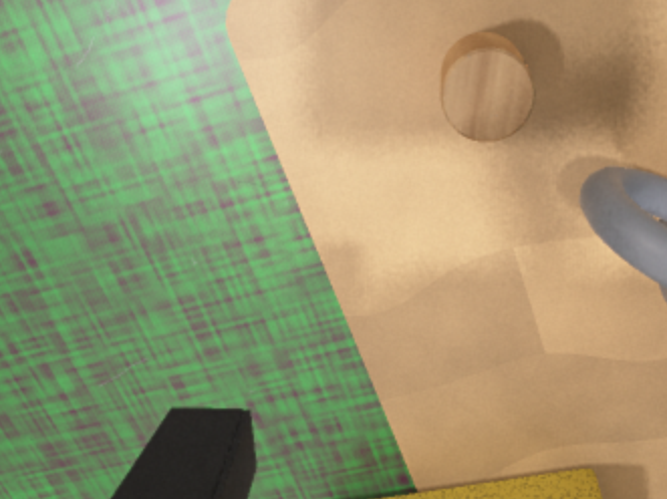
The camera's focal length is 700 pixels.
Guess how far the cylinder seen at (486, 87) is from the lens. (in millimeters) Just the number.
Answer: 155
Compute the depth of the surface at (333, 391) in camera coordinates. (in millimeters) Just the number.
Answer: 230
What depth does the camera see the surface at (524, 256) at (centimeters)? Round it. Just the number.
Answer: 20
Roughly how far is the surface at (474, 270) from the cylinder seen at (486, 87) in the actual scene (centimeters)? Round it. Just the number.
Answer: 6
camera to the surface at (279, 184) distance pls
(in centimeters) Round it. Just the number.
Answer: 20
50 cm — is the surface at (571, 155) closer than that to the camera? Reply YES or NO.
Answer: YES.
